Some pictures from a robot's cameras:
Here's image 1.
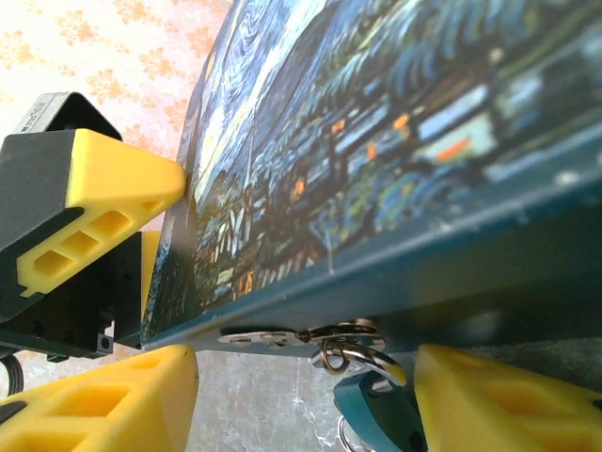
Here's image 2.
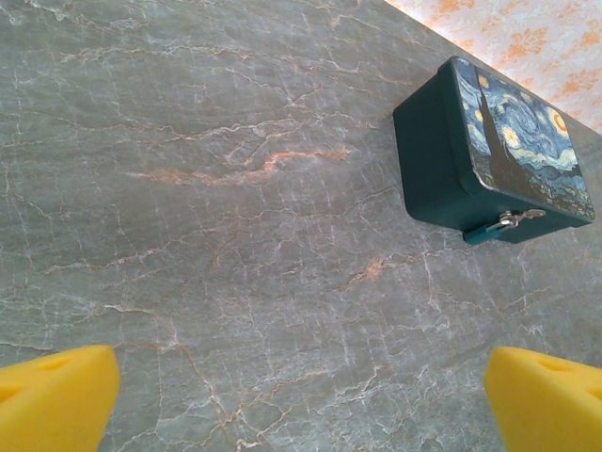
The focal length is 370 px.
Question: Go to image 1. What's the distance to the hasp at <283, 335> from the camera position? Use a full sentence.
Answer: The depth of the hasp at <283, 335> is 8.7 cm.

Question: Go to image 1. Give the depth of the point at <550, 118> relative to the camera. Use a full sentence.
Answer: The point at <550, 118> appears at a camera distance of 3.0 cm.

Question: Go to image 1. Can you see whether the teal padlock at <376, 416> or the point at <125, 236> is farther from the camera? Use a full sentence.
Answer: Looking at the teal padlock at <376, 416> and the point at <125, 236>, the one further back is the point at <125, 236>.

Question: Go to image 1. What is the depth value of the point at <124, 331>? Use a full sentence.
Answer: Measured from the camera, the point at <124, 331> is 17.7 cm away.

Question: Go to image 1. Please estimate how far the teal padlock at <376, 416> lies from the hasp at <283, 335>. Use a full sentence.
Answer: The estimated distance from the hasp at <283, 335> to the teal padlock at <376, 416> is 3.9 cm.

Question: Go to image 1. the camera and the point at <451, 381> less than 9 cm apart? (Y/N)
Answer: Y.

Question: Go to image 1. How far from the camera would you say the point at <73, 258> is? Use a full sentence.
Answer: The estimated depth of the point at <73, 258> from the camera is 12.5 cm.

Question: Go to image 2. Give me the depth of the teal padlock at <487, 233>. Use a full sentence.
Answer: From the lens, the teal padlock at <487, 233> is about 34.1 cm away.

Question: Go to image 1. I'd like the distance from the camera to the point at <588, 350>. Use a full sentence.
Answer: The point at <588, 350> lies at roughly 7.9 cm from the camera.

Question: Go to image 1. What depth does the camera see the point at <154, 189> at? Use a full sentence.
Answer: The point at <154, 189> appears at a camera distance of 12.6 cm.

